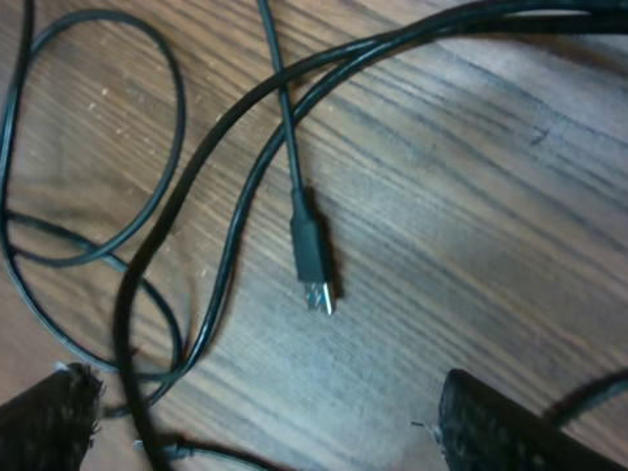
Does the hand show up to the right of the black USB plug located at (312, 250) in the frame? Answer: no
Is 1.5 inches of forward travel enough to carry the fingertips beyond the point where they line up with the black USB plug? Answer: no
